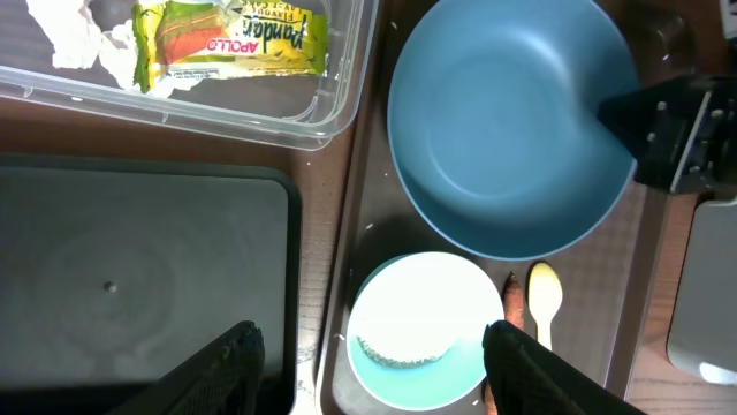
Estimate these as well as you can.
In photo terms, if a rope tied to the black tray @ (x=98, y=212) is pulled rightwards, does the black tray @ (x=98, y=212) move away from the centre or toward the centre? Format: JSON
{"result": "toward the centre"}
With the gripper at the image centre, which of its sides is less likely to bump the blue plate @ (x=515, y=168), left or right? Format: JSON
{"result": "left"}
